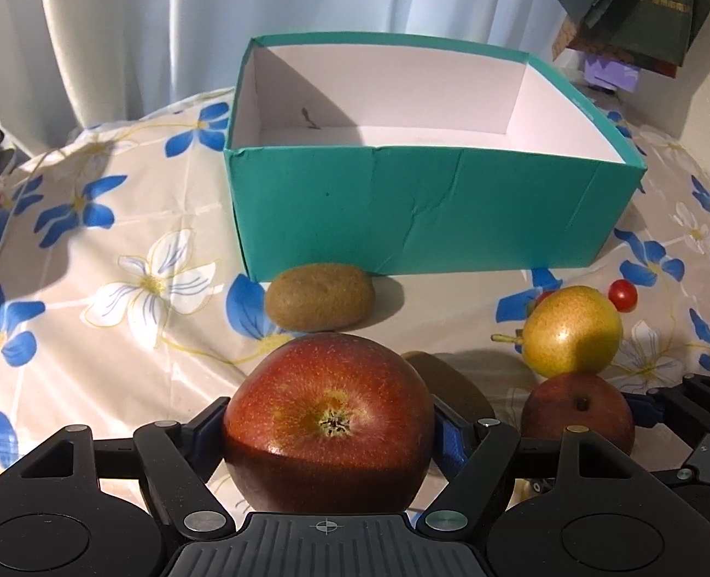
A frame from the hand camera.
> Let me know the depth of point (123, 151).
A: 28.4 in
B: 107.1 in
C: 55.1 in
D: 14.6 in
D
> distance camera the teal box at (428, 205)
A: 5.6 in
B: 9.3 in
B
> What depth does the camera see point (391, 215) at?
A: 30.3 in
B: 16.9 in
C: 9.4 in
C
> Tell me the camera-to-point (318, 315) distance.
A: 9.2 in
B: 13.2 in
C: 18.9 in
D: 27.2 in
A
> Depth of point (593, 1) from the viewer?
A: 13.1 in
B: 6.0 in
A
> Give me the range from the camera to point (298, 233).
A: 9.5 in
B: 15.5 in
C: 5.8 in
A
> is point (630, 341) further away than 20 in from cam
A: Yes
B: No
B
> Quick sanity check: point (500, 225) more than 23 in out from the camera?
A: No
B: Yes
A
